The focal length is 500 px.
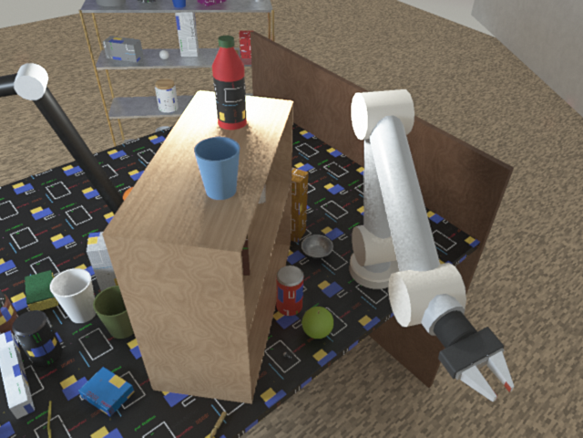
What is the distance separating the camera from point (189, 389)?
108.2cm

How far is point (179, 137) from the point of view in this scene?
102.0 centimetres

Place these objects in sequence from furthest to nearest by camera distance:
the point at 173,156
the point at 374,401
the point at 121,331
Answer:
the point at 374,401
the point at 121,331
the point at 173,156

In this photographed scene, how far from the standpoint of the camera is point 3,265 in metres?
1.383

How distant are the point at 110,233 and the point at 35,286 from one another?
0.603 meters

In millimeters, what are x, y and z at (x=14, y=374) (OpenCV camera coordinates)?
(-579, 326, 1088)

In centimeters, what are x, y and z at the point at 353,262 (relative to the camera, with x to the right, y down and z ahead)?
(17.2, 11.9, 135.2)

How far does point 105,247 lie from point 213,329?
0.429 meters

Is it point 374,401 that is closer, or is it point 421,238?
point 421,238

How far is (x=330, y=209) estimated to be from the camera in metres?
1.574

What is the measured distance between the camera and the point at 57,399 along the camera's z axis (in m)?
1.094

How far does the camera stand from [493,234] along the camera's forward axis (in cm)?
272.0

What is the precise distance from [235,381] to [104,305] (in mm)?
386

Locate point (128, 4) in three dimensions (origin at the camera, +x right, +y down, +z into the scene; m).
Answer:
(-0.634, -0.842, 2.003)

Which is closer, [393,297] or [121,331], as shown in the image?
[393,297]

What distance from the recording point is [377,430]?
1884mm

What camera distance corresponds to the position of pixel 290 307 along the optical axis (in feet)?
4.035

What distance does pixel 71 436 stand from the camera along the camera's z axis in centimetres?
103.3

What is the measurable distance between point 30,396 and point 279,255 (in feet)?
2.173

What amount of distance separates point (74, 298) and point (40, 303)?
0.145m

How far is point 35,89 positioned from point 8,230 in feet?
1.999

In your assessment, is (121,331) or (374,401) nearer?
(121,331)

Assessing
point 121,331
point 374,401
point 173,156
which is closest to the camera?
point 173,156
